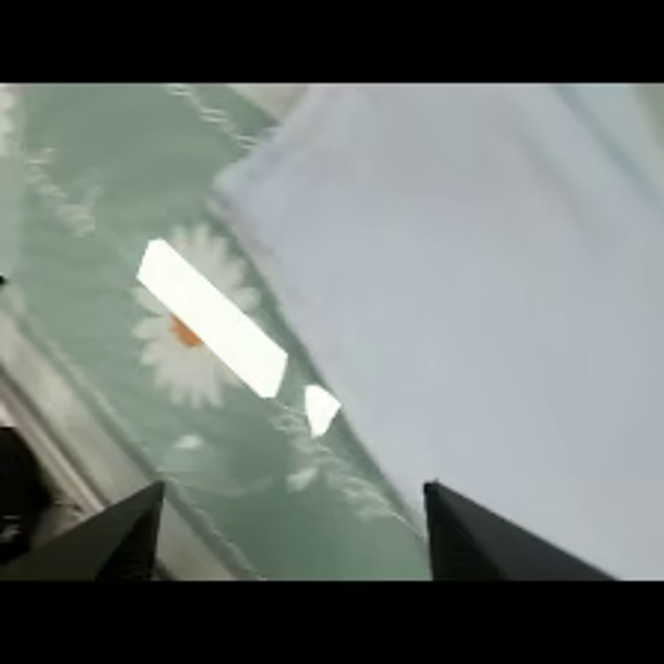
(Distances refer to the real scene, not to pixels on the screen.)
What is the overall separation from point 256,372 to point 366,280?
108 mm

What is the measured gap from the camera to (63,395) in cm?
58.3

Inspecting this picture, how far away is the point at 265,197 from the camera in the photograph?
40.3 centimetres

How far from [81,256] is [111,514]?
1.332ft

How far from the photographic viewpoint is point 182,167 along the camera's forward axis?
44.6 cm

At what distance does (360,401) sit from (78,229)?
0.28 m

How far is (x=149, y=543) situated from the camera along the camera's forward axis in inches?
7.11

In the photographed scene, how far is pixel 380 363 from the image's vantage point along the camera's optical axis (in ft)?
1.24

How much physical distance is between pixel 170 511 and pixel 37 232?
10.01 inches

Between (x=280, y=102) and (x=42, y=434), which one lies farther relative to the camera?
(x=42, y=434)

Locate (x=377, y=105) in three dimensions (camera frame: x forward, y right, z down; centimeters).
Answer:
(34.5, 4.5, -13.4)

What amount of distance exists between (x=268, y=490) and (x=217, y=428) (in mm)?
57

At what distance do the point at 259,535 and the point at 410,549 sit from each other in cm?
12.4

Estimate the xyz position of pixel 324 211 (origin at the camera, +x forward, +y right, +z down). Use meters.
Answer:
(0.378, 0.020, -0.087)

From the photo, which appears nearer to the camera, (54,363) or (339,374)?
(339,374)

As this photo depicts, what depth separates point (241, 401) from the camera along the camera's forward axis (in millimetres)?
459

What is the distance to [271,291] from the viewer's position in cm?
41.8

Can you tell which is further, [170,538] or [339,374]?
[170,538]

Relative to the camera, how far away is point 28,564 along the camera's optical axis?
0.453 ft

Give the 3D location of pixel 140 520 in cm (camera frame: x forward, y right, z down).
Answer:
(17.1, -3.7, 3.8)

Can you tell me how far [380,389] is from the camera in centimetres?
38.1
